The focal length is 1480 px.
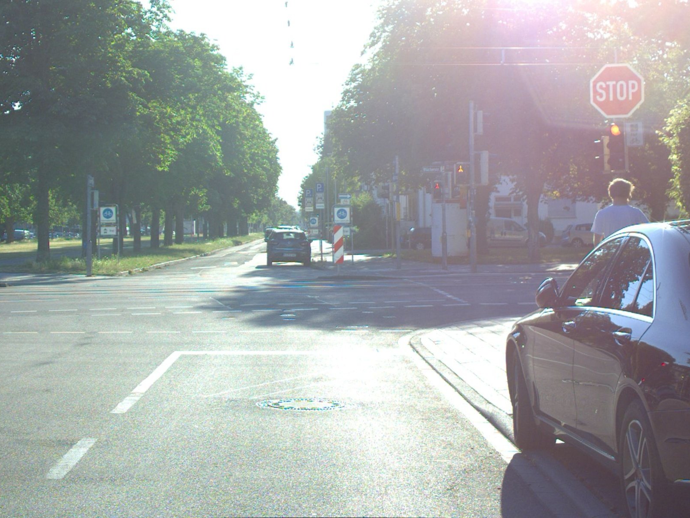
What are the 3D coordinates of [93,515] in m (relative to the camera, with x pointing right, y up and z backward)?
(-1.29, -1.30, -7.56)

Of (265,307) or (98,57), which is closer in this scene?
(265,307)

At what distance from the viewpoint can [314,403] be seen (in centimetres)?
1251

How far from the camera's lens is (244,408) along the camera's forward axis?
12.0 meters

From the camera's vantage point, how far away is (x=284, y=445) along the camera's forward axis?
10.1 meters

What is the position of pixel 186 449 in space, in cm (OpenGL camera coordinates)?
(-105, -125, -981)

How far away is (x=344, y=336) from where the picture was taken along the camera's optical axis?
20913mm

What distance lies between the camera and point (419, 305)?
88.4 feet

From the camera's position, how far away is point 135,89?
5273 cm

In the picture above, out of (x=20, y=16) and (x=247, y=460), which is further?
(x=20, y=16)

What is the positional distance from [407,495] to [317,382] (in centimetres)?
621

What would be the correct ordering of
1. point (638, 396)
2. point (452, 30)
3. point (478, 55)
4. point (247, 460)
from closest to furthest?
point (638, 396)
point (247, 460)
point (478, 55)
point (452, 30)

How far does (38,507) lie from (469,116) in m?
40.9

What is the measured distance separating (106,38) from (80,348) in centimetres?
3532

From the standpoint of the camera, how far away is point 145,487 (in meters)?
8.36

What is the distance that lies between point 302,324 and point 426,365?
6562 mm

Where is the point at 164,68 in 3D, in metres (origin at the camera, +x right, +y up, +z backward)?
(-7.32, 7.63, -59.70)

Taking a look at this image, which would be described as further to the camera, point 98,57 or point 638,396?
point 98,57

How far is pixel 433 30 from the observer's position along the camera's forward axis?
5947 cm

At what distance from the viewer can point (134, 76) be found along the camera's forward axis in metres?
52.4

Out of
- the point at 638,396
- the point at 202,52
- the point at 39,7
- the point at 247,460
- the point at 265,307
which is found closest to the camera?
the point at 638,396

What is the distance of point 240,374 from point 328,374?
0.93m

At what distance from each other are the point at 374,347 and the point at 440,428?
313 inches
